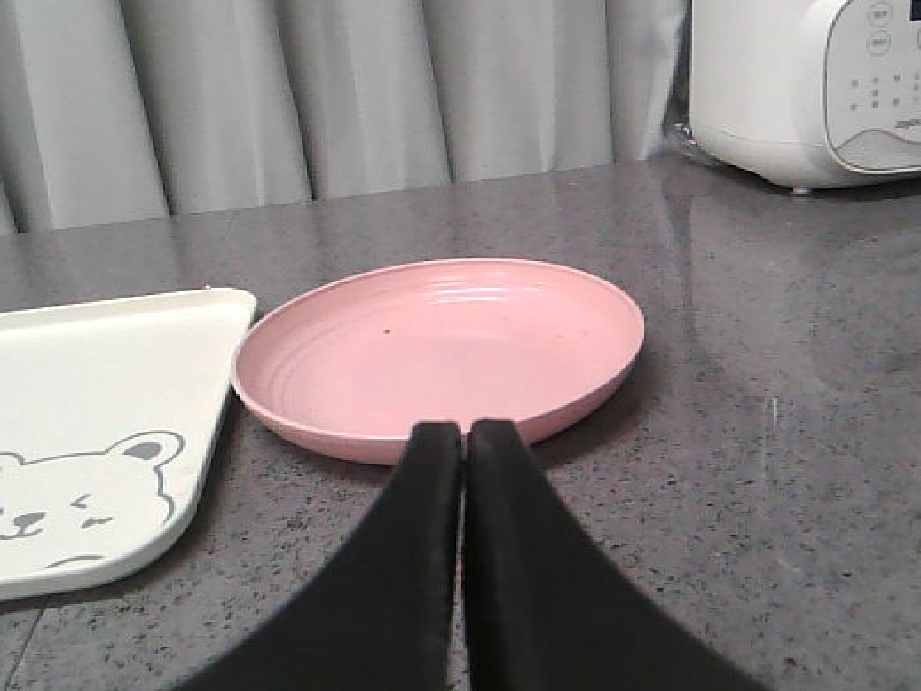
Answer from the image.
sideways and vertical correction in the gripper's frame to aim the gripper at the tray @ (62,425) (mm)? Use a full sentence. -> It's 190 mm left and 151 mm down in the gripper's frame.
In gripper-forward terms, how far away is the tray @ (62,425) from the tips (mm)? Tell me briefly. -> Around 268 mm to go.
